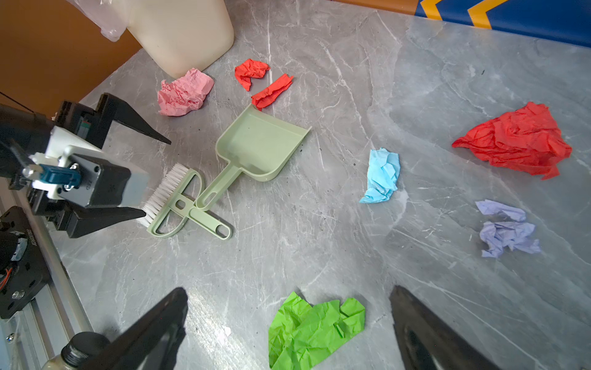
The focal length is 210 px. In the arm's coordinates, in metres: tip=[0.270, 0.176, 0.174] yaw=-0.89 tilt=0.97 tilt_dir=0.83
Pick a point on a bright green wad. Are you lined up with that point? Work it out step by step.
Bright green wad: pixel (315, 330)
Going straight down, the gripper lands at: (315, 296)
Gap right in the picture ~ -0.002 m
Gap up in the picture ~ -0.029 m
Picture right, in the arm's axes = (cos(yaw), sin(yaw)) = (cos(-0.89), sin(-0.89)) = (0.629, -0.777)
Picture up, in the arm's axes = (-sin(yaw), cos(yaw)) = (0.777, 0.629)
Move = gap right * picture right + gap up * picture up = -0.002 * (0.629, -0.777) + (-0.029) * (0.777, 0.629) = (-0.024, -0.017) m
New position = tip + move = (0.270, 0.176) + (-0.024, -0.017) = (0.246, 0.159) m
Distance to move = sqrt((-0.024)**2 + (-0.017)**2) = 0.029 m
Lined up (within 0.02 m)? 0.029 >= 0.02, so no
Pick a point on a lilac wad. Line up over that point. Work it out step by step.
Lilac wad: pixel (507, 230)
Going straight down, the gripper lands at: (315, 296)
Gap right in the picture ~ 0.202 m
Gap up in the picture ~ 0.054 m
Picture right, in the arm's axes = (cos(yaw), sin(yaw)) = (cos(-0.89), sin(-0.89)) = (0.629, -0.777)
Picture up, in the arm's axes = (-sin(yaw), cos(yaw)) = (0.777, 0.629)
Move = gap right * picture right + gap up * picture up = 0.202 * (0.629, -0.777) + 0.054 * (0.777, 0.629) = (0.169, -0.123) m
New position = tip + move = (0.270, 0.176) + (0.169, -0.123) = (0.439, 0.053) m
Distance to move = sqrt(0.169**2 + (-0.123)**2) = 0.209 m
Lined up already (within 0.02 m)? 0.209 >= 0.02, so no
